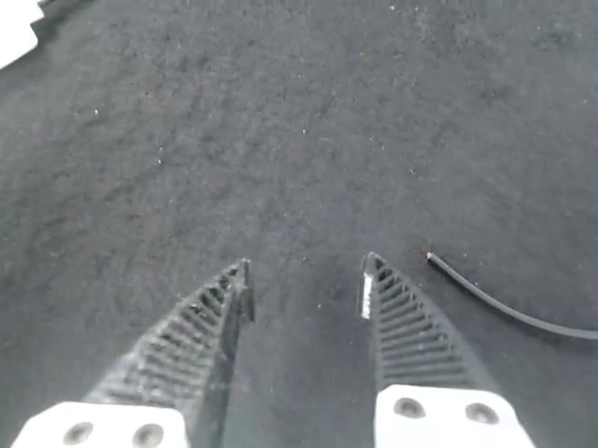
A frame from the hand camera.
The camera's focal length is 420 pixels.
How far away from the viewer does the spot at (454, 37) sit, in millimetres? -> 179 mm.
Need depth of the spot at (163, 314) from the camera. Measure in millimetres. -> 155 mm.
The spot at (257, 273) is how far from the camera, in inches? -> 6.2 in.
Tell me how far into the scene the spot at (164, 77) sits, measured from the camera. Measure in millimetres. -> 175 mm.
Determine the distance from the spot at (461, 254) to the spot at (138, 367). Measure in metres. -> 0.121 m.
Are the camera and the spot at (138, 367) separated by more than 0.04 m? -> Yes.
